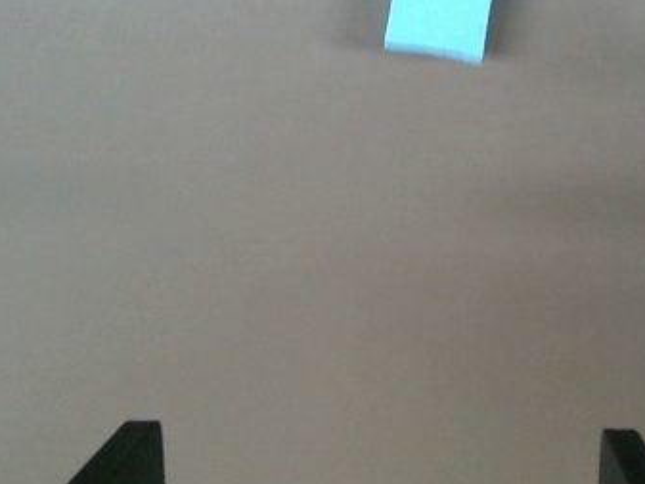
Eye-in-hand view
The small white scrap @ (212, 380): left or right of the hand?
no small white scrap in view

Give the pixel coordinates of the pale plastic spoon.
no pale plastic spoon in this image

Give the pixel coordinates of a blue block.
(443, 4)

